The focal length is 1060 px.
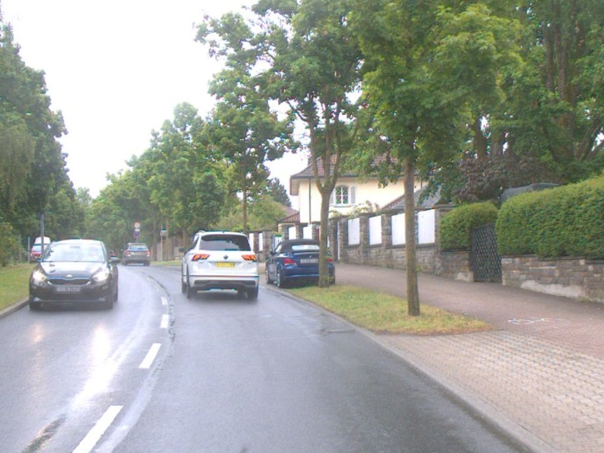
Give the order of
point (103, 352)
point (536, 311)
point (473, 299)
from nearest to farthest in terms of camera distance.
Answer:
point (103, 352)
point (536, 311)
point (473, 299)

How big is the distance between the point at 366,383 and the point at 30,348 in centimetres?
561

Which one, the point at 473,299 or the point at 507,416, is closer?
the point at 507,416

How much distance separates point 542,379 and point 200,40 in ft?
65.7

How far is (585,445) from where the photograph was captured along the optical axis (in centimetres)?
767

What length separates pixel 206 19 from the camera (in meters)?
28.8

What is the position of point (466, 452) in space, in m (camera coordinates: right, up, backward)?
(1.21, -1.58, -7.72)

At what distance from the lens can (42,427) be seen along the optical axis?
28.3ft

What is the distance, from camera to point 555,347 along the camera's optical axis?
1339 centimetres

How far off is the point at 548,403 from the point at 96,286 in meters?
15.6

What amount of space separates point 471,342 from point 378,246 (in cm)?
2696

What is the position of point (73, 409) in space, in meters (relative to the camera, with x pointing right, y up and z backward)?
(-2.07, -1.58, -9.61)

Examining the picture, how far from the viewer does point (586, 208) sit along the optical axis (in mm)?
21869

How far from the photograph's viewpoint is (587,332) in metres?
14.7

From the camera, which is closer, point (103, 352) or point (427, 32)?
point (103, 352)

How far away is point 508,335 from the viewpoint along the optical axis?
49.4 feet

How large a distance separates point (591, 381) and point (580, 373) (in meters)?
0.58

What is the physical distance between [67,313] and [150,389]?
1080cm

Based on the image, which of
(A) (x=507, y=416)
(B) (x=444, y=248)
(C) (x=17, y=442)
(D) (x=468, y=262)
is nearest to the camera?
(C) (x=17, y=442)

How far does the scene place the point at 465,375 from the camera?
11.9 m

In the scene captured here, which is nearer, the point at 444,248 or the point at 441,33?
the point at 441,33

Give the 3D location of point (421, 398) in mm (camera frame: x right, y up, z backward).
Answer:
(1168, -1604, -10314)

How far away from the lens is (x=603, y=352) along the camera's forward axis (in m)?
12.5
